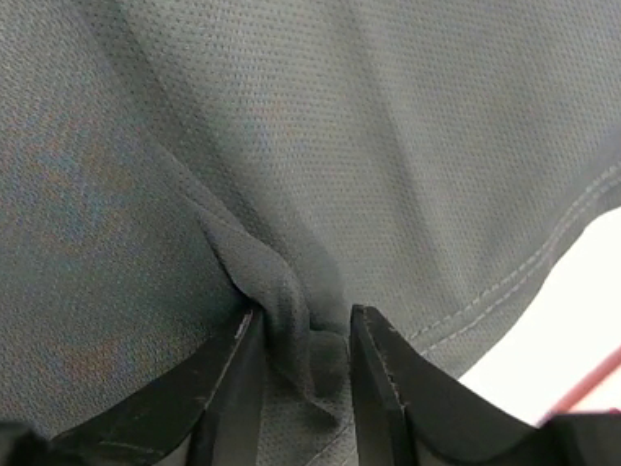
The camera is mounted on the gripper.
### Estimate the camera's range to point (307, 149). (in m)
0.126

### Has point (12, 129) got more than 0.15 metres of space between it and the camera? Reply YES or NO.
NO

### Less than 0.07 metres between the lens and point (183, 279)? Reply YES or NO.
NO

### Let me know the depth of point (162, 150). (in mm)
117

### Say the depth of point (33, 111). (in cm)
10.6

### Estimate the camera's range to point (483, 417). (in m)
0.080

